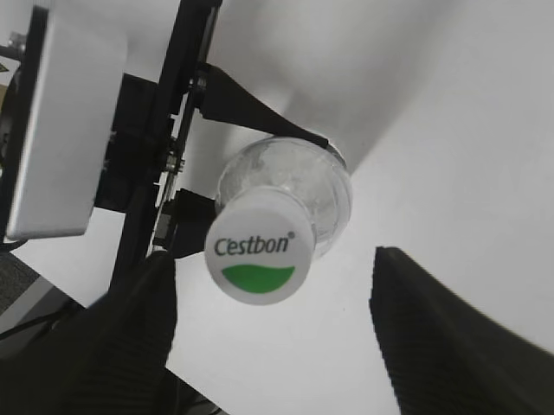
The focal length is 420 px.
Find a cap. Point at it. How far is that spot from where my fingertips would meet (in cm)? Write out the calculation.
Where the fingertips would meet: at (274, 280), depth ≈ 12.1 cm
Cap: at (260, 241), depth ≈ 12.2 cm
Ahead = object depth - fingertip depth = 12.2 - 12.1 = 0.1 cm
Right of the fingertips ≈ -0.4 cm
Down from the fingertips ≈ -1.1 cm
Straight-line distance = √(ahead² + right² + down²) = √(0.1² + (-0.4)² + (-1.1)²) = 1.2 cm
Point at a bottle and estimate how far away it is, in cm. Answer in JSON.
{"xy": [283, 199], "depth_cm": 12.9}
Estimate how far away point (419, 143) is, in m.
0.280
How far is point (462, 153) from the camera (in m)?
0.278
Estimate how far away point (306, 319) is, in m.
0.317
